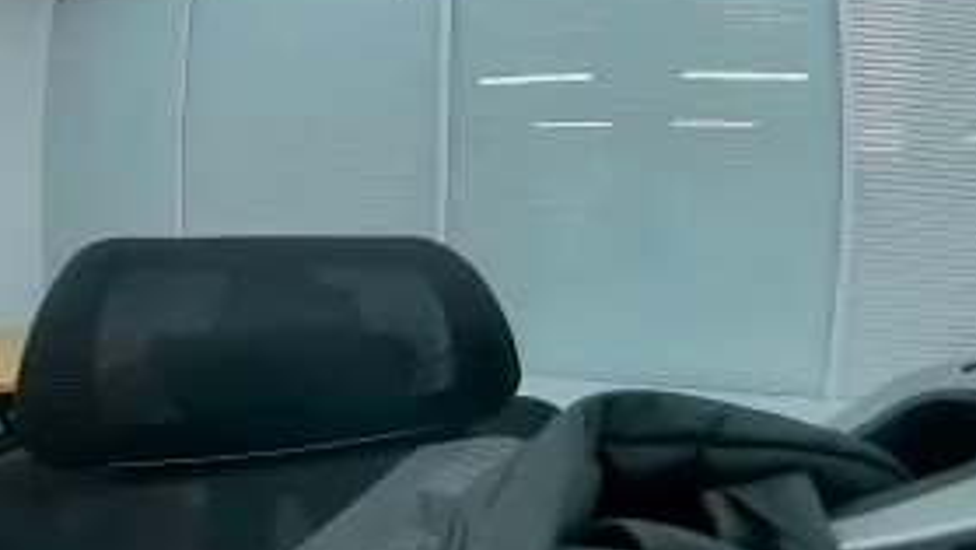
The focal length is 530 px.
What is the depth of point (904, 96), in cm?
108.8
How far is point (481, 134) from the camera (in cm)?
145.0
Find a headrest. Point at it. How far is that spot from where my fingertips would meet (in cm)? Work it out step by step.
Where the fingertips would meet: at (511, 530), depth ≈ 11.0 cm
Headrest: at (299, 341), depth ≈ 38.4 cm
Forward = object depth − fingertip depth = 38.4 − 11.0 = 27.4 cm
Right of the fingertips ≈ -14.1 cm
Down from the fingertips ≈ -1.3 cm
Total distance = √(forward² + right² + down²) = √(27.4² + (-14.1)² + (-1.3)²) = 30.8 cm
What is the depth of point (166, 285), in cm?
34.7
